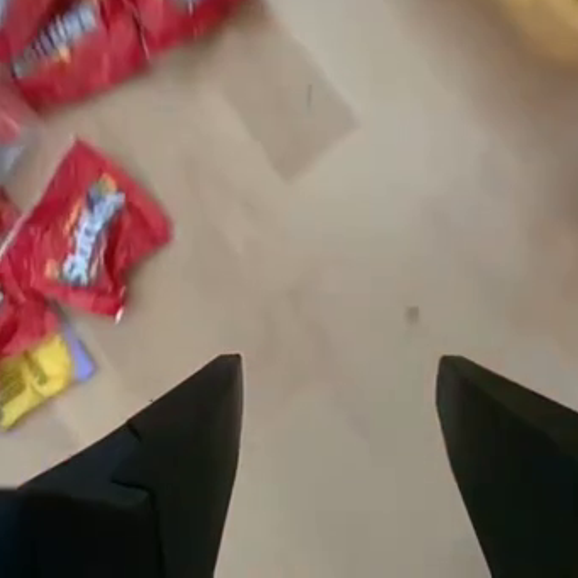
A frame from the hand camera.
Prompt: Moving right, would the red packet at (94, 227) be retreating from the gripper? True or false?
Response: false

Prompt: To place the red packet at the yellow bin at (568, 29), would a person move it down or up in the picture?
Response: up

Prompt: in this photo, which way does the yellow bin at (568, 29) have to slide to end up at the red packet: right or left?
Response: left

